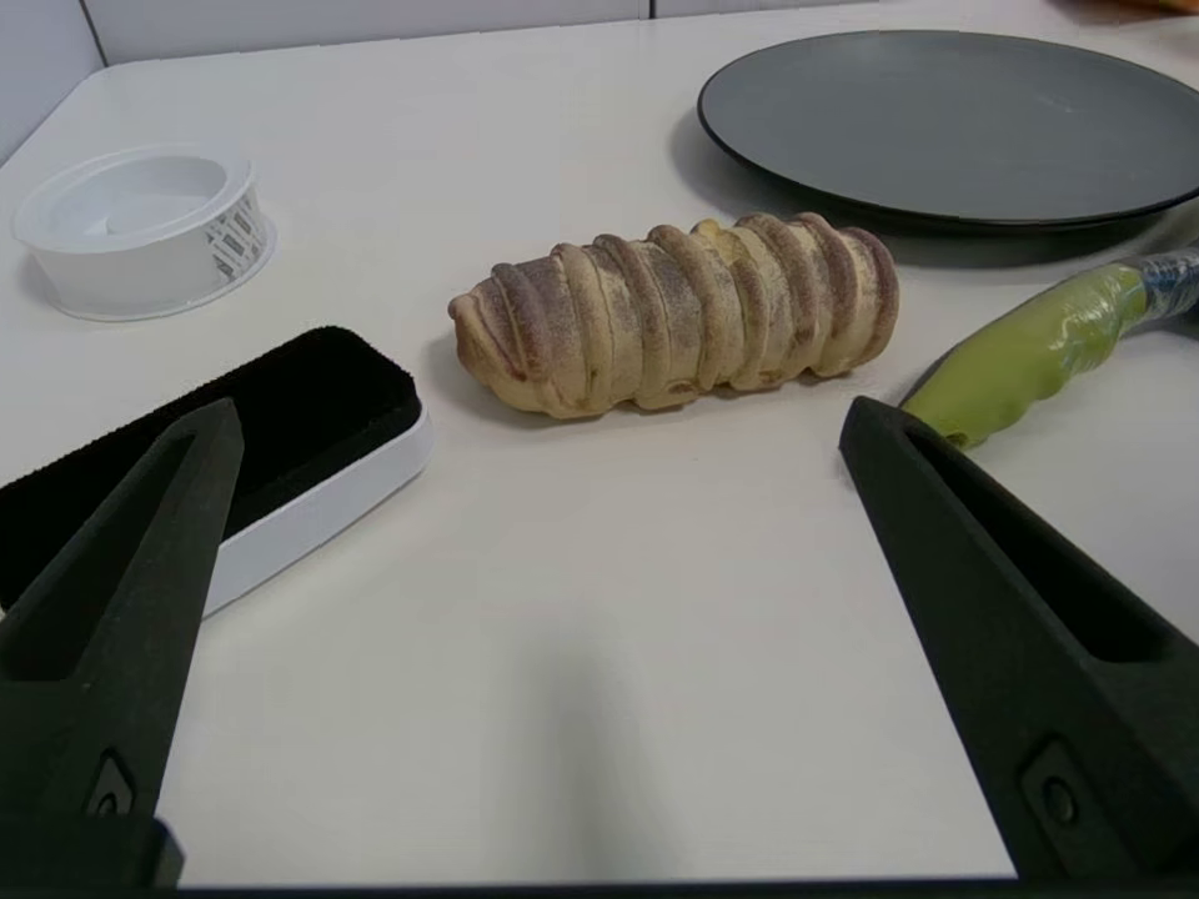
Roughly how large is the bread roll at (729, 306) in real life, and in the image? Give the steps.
Actual span ≈ 14.3 cm
Endpoints: (457, 351), (897, 279)
Apparent span = sqrt((897 - 457)^2 + (351 - 279)^2) = 446 px
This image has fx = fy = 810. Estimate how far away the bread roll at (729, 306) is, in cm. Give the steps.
Depth = focal length * actual span / apparent span = 810 * 14.3 / 446 = 26.0 cm
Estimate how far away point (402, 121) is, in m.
0.474
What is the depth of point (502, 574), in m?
0.224
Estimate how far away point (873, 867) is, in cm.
16.2
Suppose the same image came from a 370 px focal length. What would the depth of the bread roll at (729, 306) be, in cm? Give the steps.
Depth = focal length * actual span / apparent span = 370 * 14.3 / 446 = 11.9 cm
